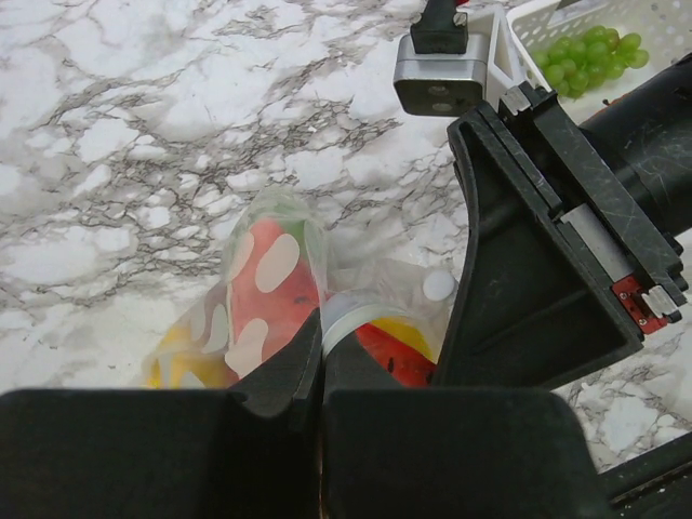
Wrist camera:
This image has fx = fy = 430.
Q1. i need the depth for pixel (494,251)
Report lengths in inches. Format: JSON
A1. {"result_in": 6.4}

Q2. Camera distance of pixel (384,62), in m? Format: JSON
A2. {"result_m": 0.450}

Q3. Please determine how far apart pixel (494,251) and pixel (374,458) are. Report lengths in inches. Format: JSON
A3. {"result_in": 5.6}

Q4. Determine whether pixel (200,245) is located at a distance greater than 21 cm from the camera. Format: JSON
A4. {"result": true}

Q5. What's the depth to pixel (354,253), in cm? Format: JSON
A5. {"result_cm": 40.3}

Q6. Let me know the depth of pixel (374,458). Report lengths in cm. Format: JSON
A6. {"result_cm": 3.0}

